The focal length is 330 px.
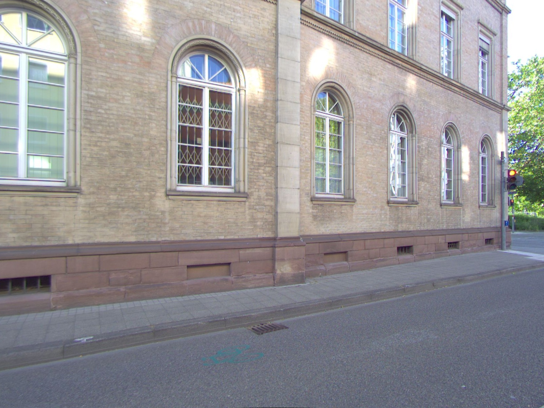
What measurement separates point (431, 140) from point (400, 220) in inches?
123

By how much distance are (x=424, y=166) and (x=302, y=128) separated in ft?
17.4

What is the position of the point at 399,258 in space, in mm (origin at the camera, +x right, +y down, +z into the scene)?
(3740, 1540, 9712)

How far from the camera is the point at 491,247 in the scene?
13422mm

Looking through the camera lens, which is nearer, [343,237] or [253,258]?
[253,258]

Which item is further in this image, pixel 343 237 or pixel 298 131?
pixel 343 237

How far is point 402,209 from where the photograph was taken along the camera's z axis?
10.1 m

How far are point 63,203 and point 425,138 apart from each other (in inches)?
402

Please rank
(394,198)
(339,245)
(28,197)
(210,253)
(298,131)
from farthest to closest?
(394,198) → (339,245) → (298,131) → (210,253) → (28,197)

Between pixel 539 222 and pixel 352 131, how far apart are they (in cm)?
3134

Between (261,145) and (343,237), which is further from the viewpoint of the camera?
(343,237)

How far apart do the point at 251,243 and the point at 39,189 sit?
11.8ft

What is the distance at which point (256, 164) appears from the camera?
6808 millimetres

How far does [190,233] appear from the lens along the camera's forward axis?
20.3 ft

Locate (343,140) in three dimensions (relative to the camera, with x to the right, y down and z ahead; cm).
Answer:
(188, -158, 873)

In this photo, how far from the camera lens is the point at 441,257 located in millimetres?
10420

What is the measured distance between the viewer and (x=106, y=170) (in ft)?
18.3

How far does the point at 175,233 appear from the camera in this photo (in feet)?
19.9

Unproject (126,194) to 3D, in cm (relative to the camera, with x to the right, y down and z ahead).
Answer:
(-246, -15, 570)

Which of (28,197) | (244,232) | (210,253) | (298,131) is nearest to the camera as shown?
(28,197)

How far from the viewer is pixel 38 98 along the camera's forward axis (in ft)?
18.7

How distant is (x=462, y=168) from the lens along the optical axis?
12474 millimetres

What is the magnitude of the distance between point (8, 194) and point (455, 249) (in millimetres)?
12632
